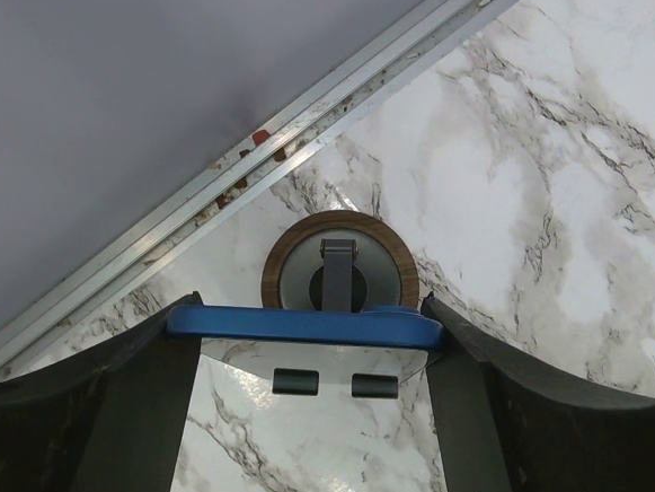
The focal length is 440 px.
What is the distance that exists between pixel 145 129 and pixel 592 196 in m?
0.252

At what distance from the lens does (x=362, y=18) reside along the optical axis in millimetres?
257

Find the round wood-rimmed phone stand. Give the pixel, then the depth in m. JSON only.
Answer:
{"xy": [294, 264], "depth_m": 0.262}

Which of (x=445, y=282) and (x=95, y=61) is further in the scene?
(x=445, y=282)

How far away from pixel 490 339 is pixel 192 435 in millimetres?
229

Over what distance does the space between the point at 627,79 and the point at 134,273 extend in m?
0.328

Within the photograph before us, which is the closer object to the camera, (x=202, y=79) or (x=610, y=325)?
(x=202, y=79)

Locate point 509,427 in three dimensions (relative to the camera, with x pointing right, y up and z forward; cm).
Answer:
(3.1, -3.1, 7.4)

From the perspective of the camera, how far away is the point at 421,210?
267 millimetres

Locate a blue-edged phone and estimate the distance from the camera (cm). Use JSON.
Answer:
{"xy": [306, 325], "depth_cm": 10.4}

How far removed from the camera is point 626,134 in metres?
0.260

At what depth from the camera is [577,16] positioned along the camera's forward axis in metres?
0.265

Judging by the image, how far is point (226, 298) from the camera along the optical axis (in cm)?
27.3

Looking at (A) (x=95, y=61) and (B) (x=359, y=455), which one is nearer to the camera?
(A) (x=95, y=61)

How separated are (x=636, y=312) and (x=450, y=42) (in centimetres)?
19.8

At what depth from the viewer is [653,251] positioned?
0.256 metres

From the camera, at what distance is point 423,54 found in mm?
279

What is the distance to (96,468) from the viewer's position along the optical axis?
80 mm

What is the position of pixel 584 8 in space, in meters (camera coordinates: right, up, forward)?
(0.156, 0.144, 0.265)
